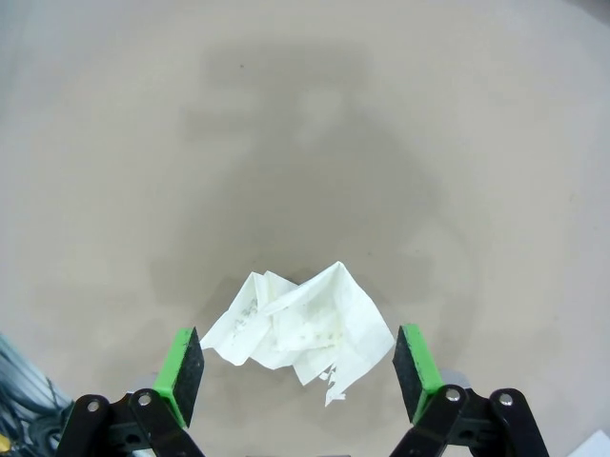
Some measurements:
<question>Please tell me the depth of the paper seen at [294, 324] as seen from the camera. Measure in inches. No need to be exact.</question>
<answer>7 in</answer>
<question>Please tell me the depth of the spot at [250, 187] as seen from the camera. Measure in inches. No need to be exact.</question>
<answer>7 in</answer>
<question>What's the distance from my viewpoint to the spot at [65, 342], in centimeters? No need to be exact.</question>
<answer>20 cm</answer>
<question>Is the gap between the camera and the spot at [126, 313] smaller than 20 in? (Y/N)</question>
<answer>Y</answer>
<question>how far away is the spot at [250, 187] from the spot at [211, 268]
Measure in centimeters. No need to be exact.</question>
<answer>5 cm</answer>
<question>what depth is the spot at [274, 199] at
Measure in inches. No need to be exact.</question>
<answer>7 in</answer>
